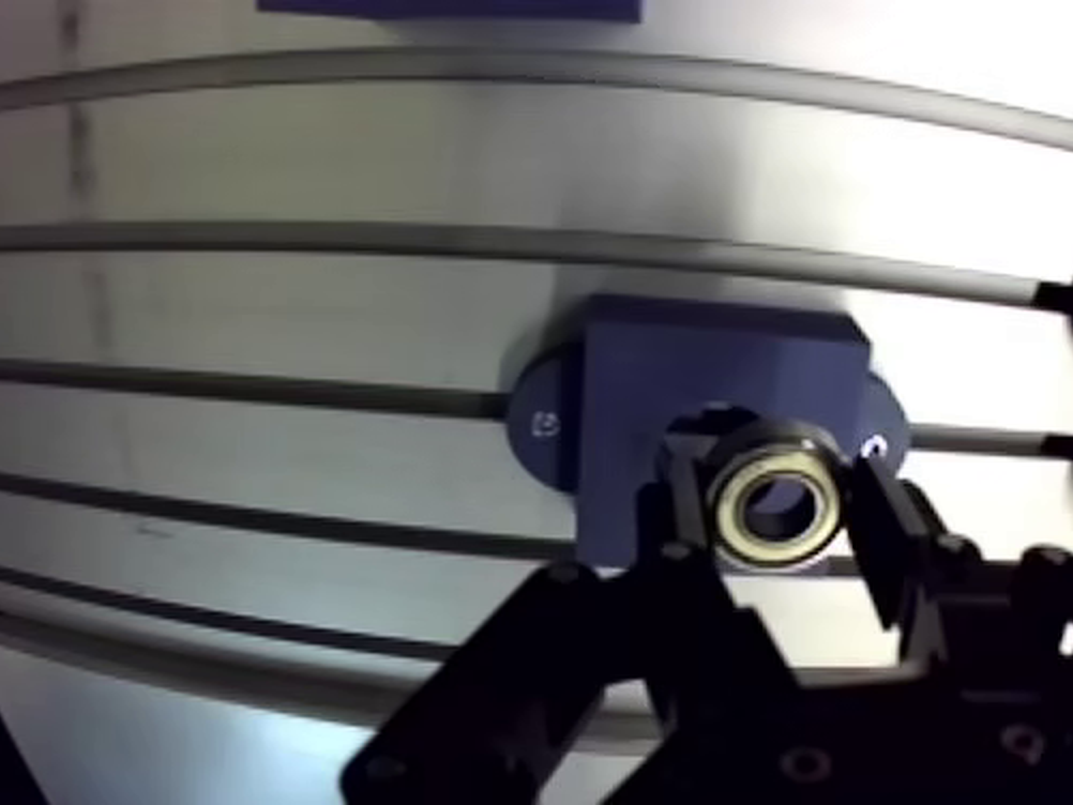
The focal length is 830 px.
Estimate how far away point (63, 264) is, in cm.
22.4
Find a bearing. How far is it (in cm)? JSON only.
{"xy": [776, 493], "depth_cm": 17.8}
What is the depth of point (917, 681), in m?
0.104
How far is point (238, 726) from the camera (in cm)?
28.9
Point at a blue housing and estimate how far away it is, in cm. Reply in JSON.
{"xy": [652, 386], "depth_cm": 21.3}
